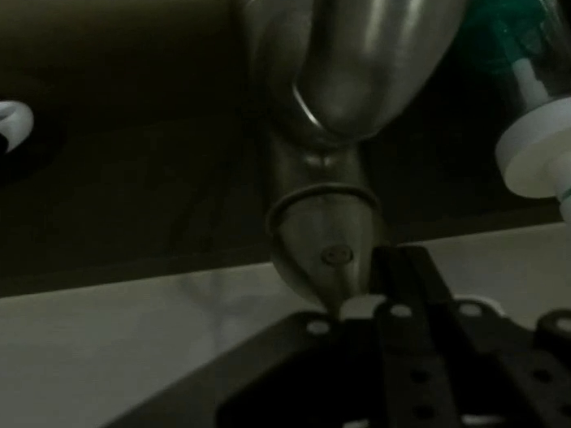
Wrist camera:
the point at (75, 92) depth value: 36.1 cm.
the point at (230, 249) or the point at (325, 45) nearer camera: The point at (325, 45).
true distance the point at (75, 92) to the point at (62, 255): 9.8 cm.
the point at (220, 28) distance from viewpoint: 33.4 cm.
